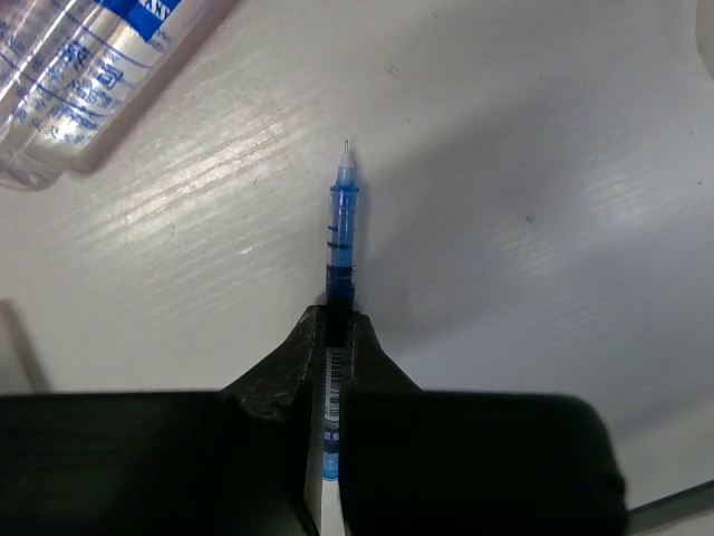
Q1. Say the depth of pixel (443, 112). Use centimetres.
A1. around 13.2 centimetres

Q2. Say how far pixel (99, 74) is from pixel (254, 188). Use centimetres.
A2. around 5.0 centimetres

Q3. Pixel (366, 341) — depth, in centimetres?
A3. around 11.2 centimetres

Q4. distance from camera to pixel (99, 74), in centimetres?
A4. around 11.0 centimetres

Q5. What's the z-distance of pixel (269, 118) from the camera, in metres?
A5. around 0.132 metres

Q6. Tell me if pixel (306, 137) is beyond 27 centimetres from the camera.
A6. nope

